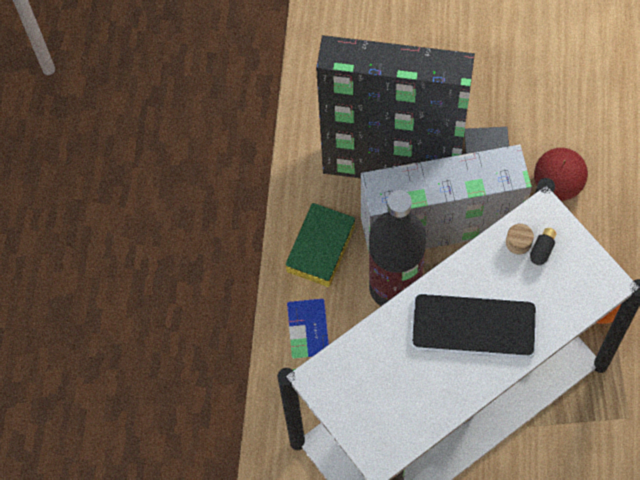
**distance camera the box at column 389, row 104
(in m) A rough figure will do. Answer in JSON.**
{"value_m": 1.9}

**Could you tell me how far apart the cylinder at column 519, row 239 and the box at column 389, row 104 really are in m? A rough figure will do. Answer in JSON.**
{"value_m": 0.3}

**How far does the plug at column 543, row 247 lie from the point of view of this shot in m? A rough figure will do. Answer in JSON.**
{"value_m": 1.8}

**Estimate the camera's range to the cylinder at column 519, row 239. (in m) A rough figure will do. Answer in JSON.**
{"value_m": 1.8}

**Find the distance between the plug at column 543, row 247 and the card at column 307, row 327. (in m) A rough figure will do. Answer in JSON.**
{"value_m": 0.4}

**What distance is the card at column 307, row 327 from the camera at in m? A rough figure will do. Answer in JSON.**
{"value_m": 2.1}

